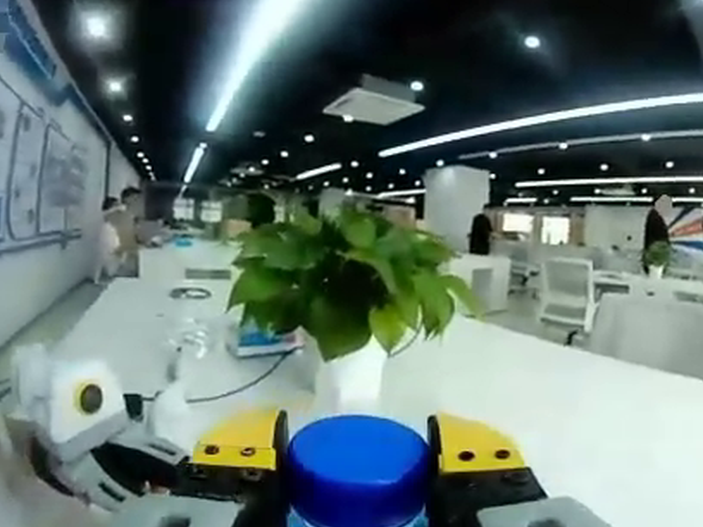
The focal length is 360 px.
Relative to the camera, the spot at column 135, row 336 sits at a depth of seventy-four centimetres.
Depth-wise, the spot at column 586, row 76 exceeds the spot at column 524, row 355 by one hundred seventy-four centimetres.
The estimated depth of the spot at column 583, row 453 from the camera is thirty-eight centimetres.
